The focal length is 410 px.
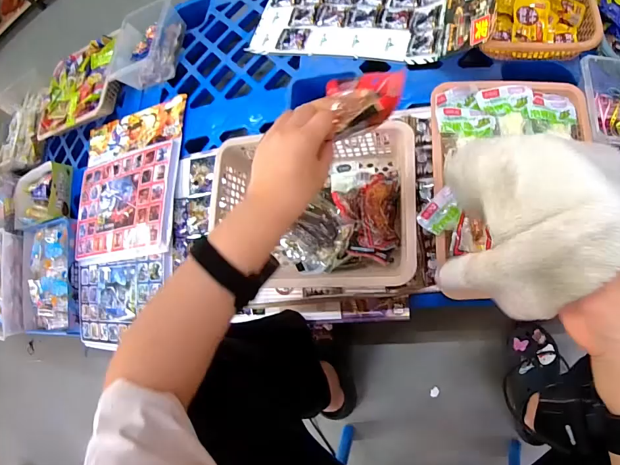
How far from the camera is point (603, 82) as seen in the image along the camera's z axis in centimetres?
56.8

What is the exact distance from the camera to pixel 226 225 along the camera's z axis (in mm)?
358

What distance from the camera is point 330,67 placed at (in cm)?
74.8

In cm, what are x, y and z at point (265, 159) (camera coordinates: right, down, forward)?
(-4.3, -6.6, 36.8)

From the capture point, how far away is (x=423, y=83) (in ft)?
2.304

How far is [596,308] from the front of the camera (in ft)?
0.572

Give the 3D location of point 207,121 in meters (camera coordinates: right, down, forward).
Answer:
(-0.231, -0.234, 0.829)

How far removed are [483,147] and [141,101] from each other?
0.891 meters

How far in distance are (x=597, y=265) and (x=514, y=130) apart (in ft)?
1.476

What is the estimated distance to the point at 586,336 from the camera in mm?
198

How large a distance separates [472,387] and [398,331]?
0.193 metres

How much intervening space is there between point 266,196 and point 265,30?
621mm

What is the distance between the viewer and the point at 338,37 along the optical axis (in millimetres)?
753

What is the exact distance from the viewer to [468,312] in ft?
2.422

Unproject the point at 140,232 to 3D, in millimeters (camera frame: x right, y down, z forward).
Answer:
(-368, -7, 813)

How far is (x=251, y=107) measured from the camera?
807 millimetres
